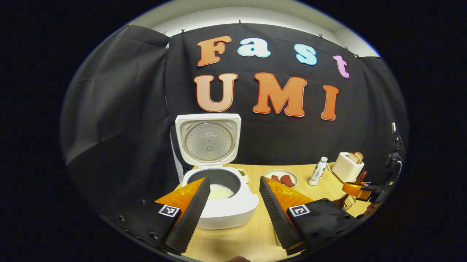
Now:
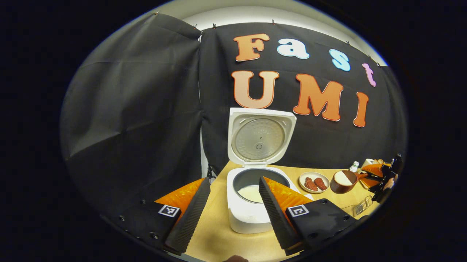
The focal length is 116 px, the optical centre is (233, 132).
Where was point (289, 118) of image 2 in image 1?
[233, 120]
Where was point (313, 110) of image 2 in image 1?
[273, 107]
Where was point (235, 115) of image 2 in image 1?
[180, 122]
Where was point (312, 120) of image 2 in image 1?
[274, 118]
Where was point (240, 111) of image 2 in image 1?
[184, 118]
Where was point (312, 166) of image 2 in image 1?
[279, 163]
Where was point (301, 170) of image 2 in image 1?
[267, 168]
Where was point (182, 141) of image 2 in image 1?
[153, 146]
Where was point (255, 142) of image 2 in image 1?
[205, 144]
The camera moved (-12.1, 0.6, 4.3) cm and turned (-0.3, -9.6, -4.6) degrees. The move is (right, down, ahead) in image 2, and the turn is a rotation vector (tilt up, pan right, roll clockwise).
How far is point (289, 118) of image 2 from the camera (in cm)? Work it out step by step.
Same point in image 1: (233, 120)
Lens distortion: too large to triangulate
Estimated depth ≈ 36.1 cm
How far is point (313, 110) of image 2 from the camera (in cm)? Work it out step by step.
Same point in image 1: (273, 107)
Lens distortion: too large to triangulate
Estimated depth ≈ 60.7 cm
